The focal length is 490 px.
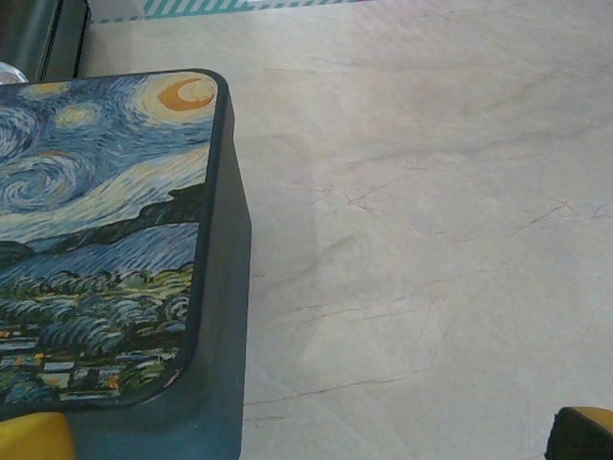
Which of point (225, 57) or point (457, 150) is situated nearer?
point (457, 150)

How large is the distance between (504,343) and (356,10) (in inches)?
11.32

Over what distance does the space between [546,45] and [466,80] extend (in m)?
0.071

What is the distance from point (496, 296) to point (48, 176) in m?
0.165

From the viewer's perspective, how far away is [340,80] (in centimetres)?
30.8

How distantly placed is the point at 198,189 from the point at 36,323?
0.172ft

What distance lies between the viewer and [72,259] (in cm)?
12.1

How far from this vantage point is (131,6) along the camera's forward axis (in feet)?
1.347

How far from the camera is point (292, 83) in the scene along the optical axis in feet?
1.014

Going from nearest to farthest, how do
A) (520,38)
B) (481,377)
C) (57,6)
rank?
(481,377)
(57,6)
(520,38)

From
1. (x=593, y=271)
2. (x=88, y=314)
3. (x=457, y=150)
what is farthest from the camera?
(x=457, y=150)

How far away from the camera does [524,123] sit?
0.876 ft

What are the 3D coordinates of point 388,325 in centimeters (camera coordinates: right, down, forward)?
(3.2, 3.7, 18.7)

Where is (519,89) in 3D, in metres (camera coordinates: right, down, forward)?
(0.126, -0.083, 0.290)

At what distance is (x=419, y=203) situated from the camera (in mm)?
230

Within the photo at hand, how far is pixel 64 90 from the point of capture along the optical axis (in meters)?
0.175

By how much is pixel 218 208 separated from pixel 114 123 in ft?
0.171

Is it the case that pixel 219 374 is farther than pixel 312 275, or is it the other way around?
pixel 312 275

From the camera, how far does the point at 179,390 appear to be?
10.1 centimetres

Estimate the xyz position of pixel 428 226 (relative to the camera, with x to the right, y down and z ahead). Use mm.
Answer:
(55, -1, 220)

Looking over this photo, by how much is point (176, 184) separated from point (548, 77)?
255mm

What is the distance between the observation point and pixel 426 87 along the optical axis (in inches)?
11.70

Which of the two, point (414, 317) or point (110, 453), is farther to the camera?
point (414, 317)
